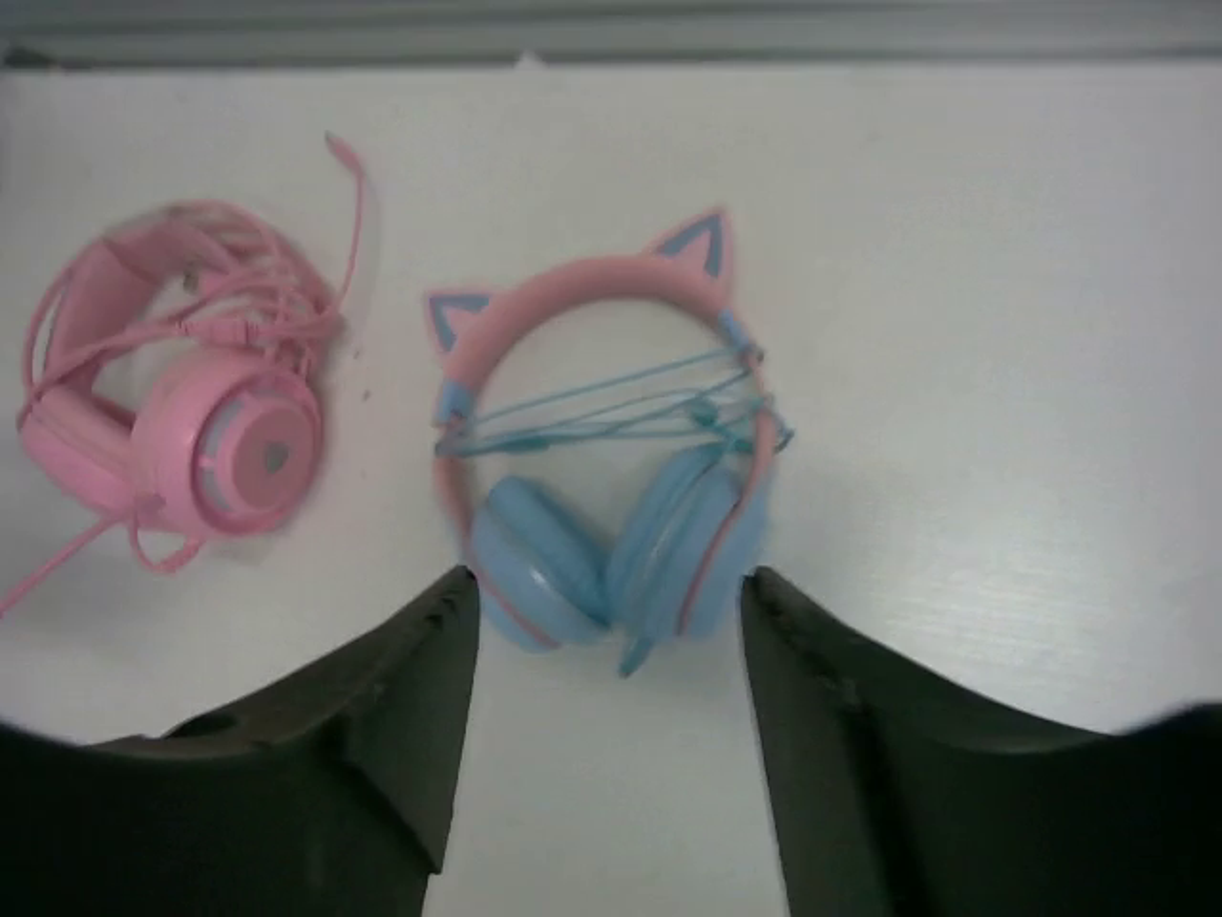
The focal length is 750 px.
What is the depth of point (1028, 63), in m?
0.373
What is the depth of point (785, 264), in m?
0.389
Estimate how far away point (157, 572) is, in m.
0.463
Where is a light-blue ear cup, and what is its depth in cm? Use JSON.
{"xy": [541, 562], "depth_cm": 32.8}
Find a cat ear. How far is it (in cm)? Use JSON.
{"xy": [697, 243], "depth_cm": 39.3}
